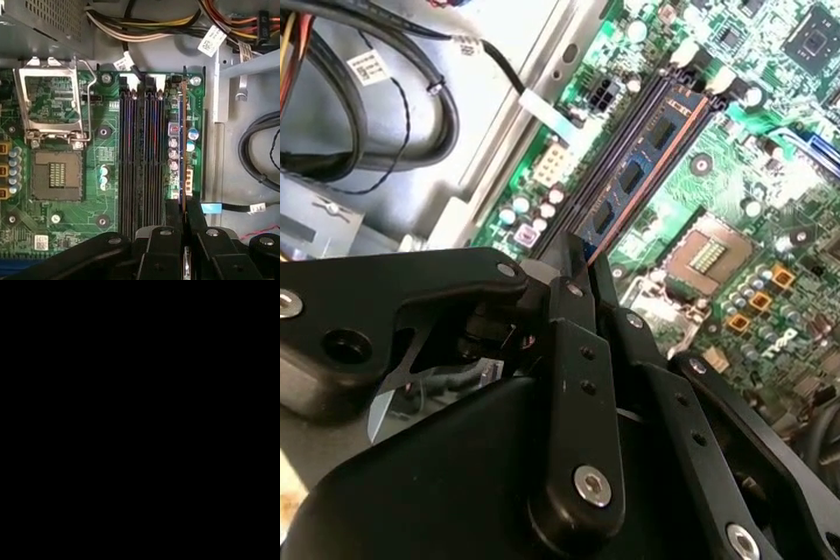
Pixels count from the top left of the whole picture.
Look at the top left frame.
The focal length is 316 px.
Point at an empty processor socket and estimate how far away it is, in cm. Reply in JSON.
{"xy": [57, 172], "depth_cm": 25.6}
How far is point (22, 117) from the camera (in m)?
0.243
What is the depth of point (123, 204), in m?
0.254
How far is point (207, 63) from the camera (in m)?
0.263
